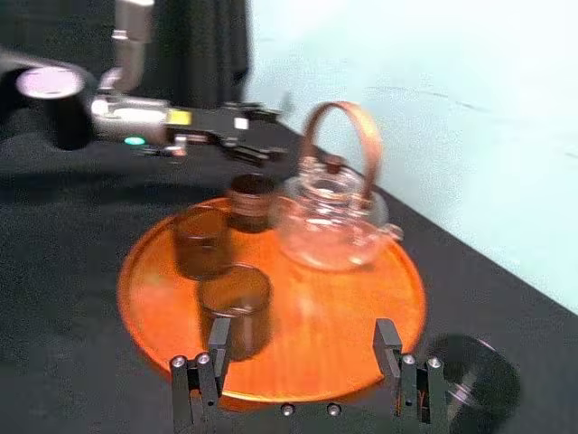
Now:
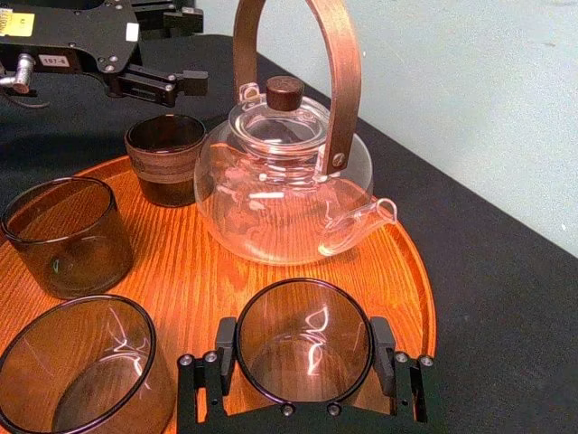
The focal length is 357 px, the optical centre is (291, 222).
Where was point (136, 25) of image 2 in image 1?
[244, 119]
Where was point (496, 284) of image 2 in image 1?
[465, 291]
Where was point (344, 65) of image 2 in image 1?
[372, 152]
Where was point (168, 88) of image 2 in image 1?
[262, 156]
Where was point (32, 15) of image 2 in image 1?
[189, 112]
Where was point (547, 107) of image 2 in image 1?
[496, 180]
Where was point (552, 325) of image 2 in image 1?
[499, 316]
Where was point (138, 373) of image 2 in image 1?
hidden
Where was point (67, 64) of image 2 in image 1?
[202, 140]
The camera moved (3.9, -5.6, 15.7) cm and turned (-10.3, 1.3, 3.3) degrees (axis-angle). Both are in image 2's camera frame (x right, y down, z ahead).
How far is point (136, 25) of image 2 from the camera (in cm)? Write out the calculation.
In image 1: (244, 119)
Lens distortion: small
With the camera's turn undone = (244, 119) rotated by (10.3, -1.3, -3.3) degrees = (224, 48)
Parallax in x = 224 - 136 = 88 px
Pixels from centre = 224 - 291 = -67 px
Depth = (focal length * move right - pixels from centre * move ahead) / parallax = (357 * 3.9 - (-67) * 15.7) / 88 = (1392.3 - (-1051.9)) / 88 = 2444.2 / 88 = 27.8 cm
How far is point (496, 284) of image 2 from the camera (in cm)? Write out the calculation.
In image 1: (465, 291)
Lens distortion: small
With the camera's turn undone = (465, 291) rotated by (10.3, -1.3, -3.3) degrees = (454, 216)
Parallax in y = 216 - 284 = -68 px
Pixels from centre = 216 - 222 = -6 px
Depth = (focal length * move down - pixels from centre * move ahead) / parallax = (357 * (-5.6) - (-6) * 15.7) / (-68) = (-1999.2 - (-94.2)) / (-68) = -1905 / (-68) = 28.0 cm
